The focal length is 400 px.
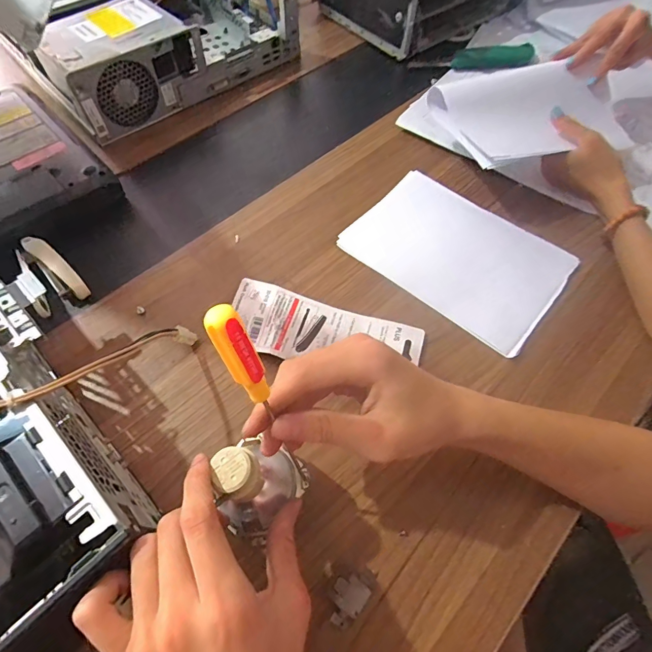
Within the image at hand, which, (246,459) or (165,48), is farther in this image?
(165,48)

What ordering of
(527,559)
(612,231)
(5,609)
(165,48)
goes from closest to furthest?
(5,609) → (527,559) → (612,231) → (165,48)

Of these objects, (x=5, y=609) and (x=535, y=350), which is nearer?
(x=5, y=609)

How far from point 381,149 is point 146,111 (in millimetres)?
305

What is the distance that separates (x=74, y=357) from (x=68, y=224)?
15.9cm

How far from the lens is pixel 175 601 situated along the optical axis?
190 mm

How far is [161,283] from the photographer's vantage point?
0.409 meters

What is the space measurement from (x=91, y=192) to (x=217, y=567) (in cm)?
40.9

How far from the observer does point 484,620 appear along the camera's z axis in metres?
0.280

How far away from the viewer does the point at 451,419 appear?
0.786 ft

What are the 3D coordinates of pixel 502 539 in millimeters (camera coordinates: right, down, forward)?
(132, 160, 302)

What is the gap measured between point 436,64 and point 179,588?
73.1cm

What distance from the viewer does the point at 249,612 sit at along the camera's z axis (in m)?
0.192

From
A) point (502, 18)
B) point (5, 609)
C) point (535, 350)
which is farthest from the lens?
point (502, 18)

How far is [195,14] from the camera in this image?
668mm

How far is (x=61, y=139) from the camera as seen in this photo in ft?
1.504

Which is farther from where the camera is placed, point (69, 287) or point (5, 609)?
point (69, 287)

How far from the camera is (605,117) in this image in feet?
1.669

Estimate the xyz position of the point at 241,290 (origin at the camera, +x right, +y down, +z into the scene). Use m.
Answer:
(-0.082, -0.035, 0.393)

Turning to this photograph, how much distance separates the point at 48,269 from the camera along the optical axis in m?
0.391

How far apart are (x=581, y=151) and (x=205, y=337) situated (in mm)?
440

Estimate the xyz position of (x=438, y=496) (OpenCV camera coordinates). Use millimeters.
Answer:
(86, 131, 310)

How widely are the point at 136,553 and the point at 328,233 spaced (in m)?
0.338
